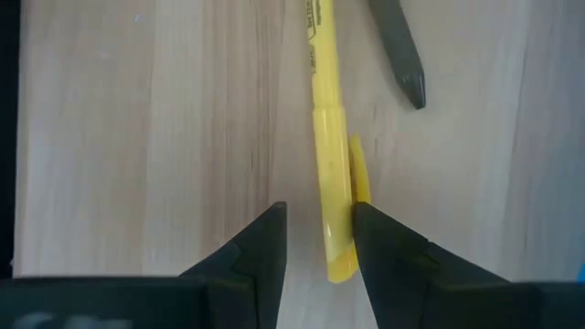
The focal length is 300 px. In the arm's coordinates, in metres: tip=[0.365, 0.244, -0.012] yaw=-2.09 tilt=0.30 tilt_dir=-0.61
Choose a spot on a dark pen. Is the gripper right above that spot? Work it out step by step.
Dark pen: pixel (401, 55)
Spot straight below the gripper: (317, 214)
Gap right in the image: about 0.028 m
Gap up in the image: about 0.056 m
Image right, in the arm's axes = (cos(yaw), sin(yaw)) = (cos(-2.09), sin(-2.09)) = (-0.496, -0.868)
Image up, in the arm's axes = (-sin(yaw), cos(yaw)) = (0.868, -0.496)
Move = gap right * image right + gap up * image up = 0.028 * (-0.496, -0.868) + 0.056 * (0.868, -0.496) = (0.035, -0.052) m
Goal = tip + move = (0.365, 0.244) + (0.035, -0.052) = (0.400, 0.192) m
Distance to move = sqrt(0.035^2 + (-0.052)^2) = 0.063 m
Lined up (within 0.02 m)? 0.063 >= 0.02, so no
